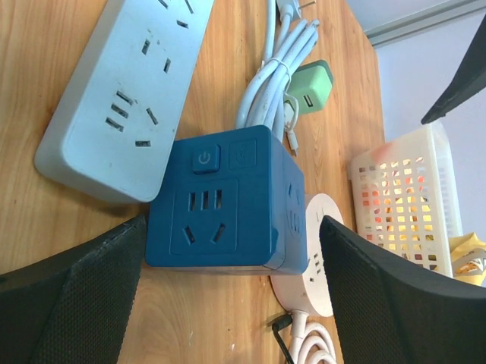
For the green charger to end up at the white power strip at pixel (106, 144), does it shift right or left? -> left
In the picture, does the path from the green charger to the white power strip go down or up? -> down
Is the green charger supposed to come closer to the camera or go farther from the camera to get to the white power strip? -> closer
